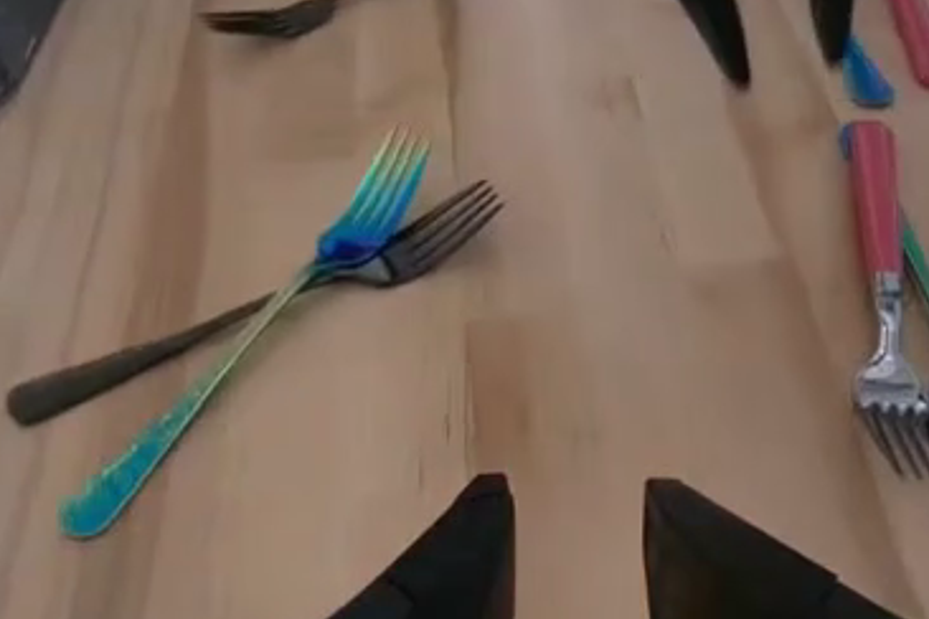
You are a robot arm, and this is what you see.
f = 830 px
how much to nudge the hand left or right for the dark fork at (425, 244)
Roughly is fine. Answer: 5 centimeters to the left
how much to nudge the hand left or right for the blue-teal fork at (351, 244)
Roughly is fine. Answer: 8 centimeters to the left
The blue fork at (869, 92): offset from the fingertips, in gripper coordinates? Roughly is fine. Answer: 16 centimeters to the right, 5 centimeters up, 33 centimeters forward
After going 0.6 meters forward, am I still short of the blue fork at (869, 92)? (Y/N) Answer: N
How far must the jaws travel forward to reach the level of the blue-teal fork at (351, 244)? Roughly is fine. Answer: 24 centimeters
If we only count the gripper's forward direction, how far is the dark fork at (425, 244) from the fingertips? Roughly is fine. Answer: 25 centimeters
